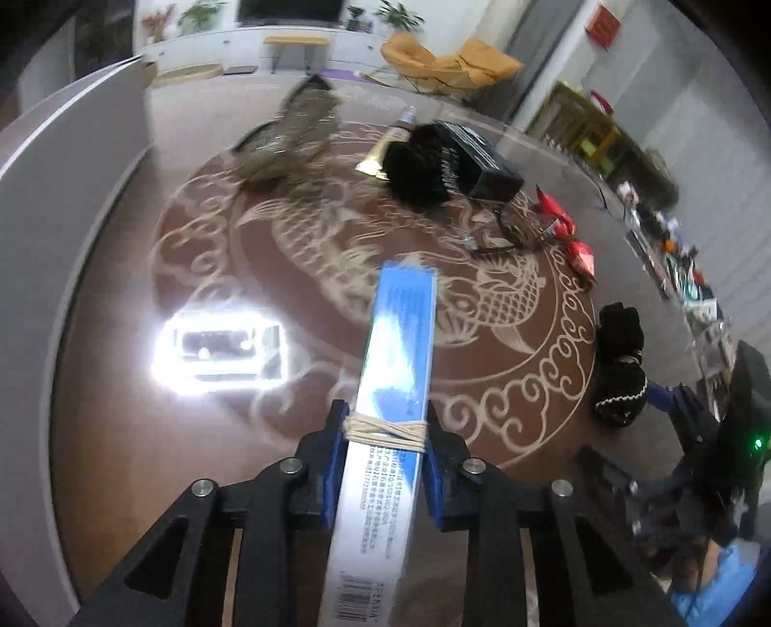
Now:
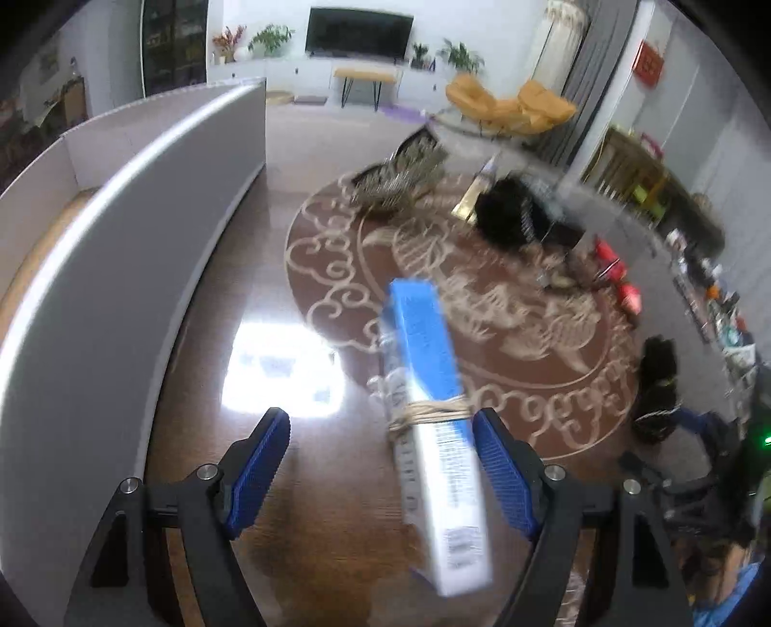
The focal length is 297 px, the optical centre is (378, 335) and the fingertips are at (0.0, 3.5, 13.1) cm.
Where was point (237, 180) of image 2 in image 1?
[114, 172]
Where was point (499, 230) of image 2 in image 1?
[413, 186]
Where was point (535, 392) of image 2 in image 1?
[461, 389]
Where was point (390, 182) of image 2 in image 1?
[270, 143]
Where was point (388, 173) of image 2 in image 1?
[271, 135]
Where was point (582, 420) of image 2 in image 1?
[525, 416]
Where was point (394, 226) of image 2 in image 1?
[279, 196]
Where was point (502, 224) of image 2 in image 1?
[417, 179]
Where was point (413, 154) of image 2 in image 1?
[299, 108]
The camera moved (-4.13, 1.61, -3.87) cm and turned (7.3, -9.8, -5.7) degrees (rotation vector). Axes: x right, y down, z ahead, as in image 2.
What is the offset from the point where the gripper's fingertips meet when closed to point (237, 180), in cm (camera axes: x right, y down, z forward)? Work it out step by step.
In image 1: (114, 172)
Lens distortion: too large to triangulate
Estimated depth: about 21.3 cm
Right of the camera: about -12.4 cm
Down from the camera: about -13.6 cm
From the fingertips = (right, down, depth) - fingertips = (-12.4, -13.6, 21.3) - (0.0, 3.5, 13.1) = (-12.4, -17.1, 8.2) cm
Between the fingers? no
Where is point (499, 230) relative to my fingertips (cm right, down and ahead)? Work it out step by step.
In image 1: (413, 186)
Lens distortion: too large to triangulate
Estimated depth: about 24.5 cm
Right of the camera: about 11.2 cm
Down from the camera: about -9.7 cm
From the fingertips = (right, down, depth) - fingertips = (11.2, -9.7, 24.5) - (0.0, 3.5, 13.1) = (11.2, -13.2, 11.4) cm
Between the fingers? no
